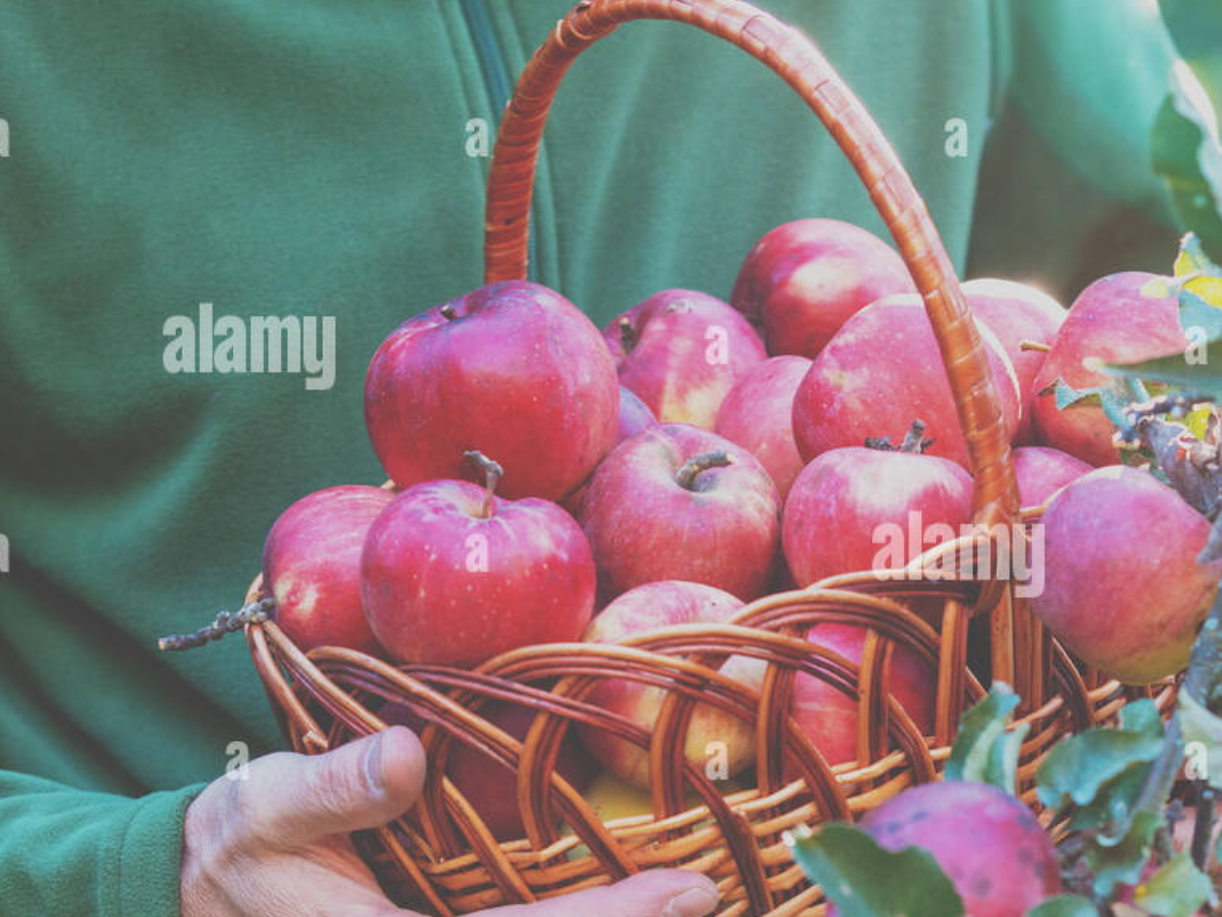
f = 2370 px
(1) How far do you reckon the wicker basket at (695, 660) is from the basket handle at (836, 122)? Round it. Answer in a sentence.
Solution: From the wicker basket at (695, 660) to the basket handle at (836, 122) it is 7 inches.
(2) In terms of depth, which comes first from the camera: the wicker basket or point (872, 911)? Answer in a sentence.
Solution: Checking the wicker basket against point (872, 911), the one with less depth is point (872, 911).
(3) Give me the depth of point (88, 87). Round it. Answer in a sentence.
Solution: Point (88, 87) appears at a camera distance of 35 inches.
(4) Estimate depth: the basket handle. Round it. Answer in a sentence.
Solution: The basket handle is at a depth of 28 inches.
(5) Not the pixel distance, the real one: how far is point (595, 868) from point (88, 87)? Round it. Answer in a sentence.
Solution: Point (595, 868) and point (88, 87) are 15 inches apart.
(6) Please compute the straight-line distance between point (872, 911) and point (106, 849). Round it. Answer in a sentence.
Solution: Measured in 3D, the distance from point (872, 911) to point (106, 849) is 14 inches.
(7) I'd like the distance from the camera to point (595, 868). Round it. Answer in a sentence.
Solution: The depth of point (595, 868) is 29 inches.
